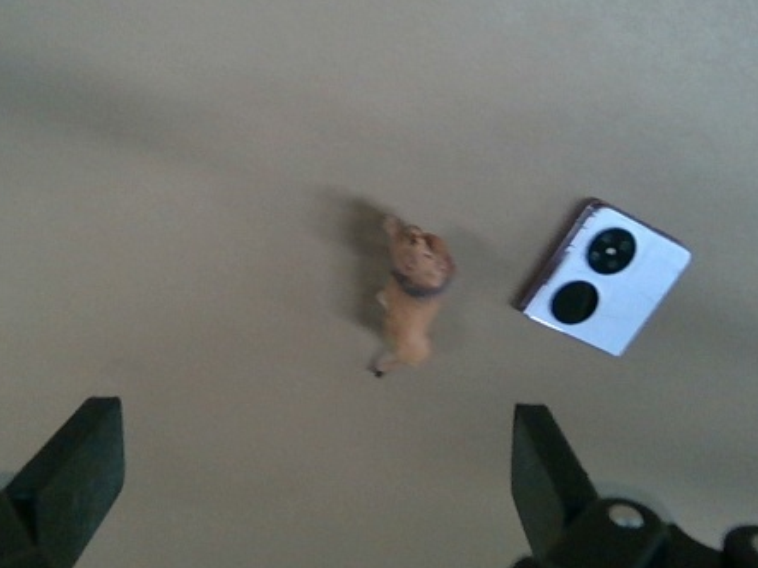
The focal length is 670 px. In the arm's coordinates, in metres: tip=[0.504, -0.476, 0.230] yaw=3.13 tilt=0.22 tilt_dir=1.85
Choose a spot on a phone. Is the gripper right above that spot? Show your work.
Phone: at (613, 271)
Spot straight below the gripper: (316, 180)
Error right in the picture: about 0.179 m
Error up in the picture: about -0.061 m
Picture right, in the arm's axes = (cos(yaw), sin(yaw)) = (cos(3.13), sin(3.13)) = (-1.000, 0.012)
Picture up, in the arm's axes = (-sin(yaw), cos(yaw)) = (-0.012, -1.000)
Move = error right * picture right + error up * picture up = 0.179 * (-1.000, 0.012) + (-0.061) * (-0.012, -1.000) = (-0.178, 0.063) m
Target = tip + move = (0.504, -0.476) + (-0.178, 0.063) = (0.326, -0.413) m
Distance to move = sqrt((-0.178)^2 + 0.063^2) = 0.189 m
Lined up (within 0.02 m)? 0.189 >= 0.02, so no
